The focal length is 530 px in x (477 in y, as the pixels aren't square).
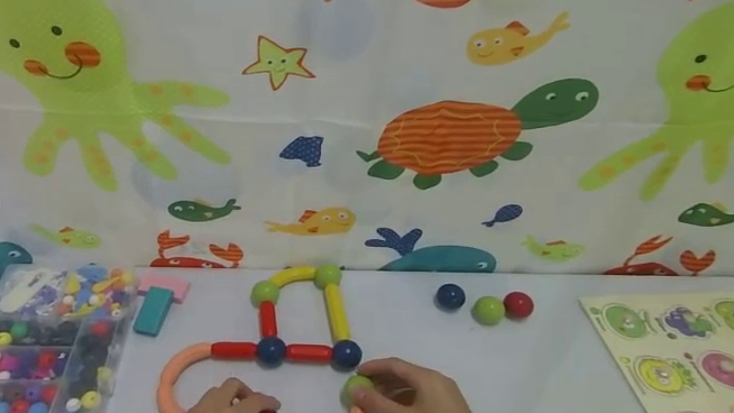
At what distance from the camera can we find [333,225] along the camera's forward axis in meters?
0.650

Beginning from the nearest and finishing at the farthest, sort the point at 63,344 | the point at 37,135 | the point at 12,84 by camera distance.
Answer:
the point at 12,84 → the point at 37,135 → the point at 63,344

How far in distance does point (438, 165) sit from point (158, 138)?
0.305m

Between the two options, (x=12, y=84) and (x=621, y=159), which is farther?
(x=621, y=159)

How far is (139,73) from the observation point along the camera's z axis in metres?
0.452

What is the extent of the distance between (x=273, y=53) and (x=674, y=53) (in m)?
0.362

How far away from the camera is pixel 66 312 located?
0.591m

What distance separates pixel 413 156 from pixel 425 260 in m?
0.202

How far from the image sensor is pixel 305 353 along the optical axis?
1.971 feet

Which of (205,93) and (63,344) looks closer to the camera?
(205,93)

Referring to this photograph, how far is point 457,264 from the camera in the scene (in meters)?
0.743

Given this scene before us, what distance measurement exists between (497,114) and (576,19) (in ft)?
0.387

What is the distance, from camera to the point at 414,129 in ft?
1.815

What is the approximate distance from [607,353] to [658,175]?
0.235 metres

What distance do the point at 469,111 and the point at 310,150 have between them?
0.166 metres

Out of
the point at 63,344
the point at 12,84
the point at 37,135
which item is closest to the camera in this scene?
the point at 12,84

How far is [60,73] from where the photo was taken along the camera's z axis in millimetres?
439

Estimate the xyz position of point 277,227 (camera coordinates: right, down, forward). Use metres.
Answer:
(-0.111, 0.029, 0.649)

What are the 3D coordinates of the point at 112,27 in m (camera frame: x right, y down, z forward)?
(-0.217, -0.171, 0.412)

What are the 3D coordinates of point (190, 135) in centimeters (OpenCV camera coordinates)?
(-18.1, -8.1, 51.8)

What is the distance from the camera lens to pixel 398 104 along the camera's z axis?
1.697 ft

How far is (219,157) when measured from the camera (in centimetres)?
55.0

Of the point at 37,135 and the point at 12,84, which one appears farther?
the point at 37,135
